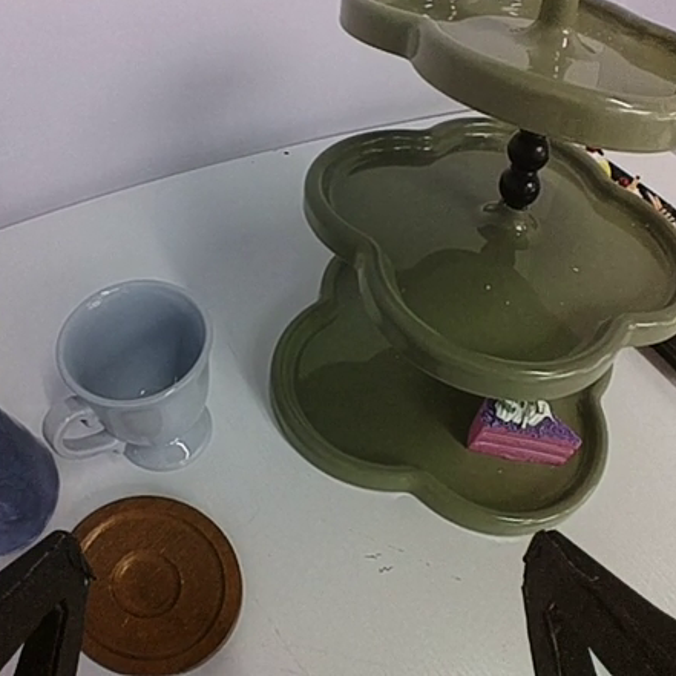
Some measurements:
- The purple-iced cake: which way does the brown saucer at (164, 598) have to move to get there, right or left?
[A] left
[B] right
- B
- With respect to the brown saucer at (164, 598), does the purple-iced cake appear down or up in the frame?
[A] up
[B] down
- A
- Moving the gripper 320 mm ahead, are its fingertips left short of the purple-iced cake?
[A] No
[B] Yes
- A
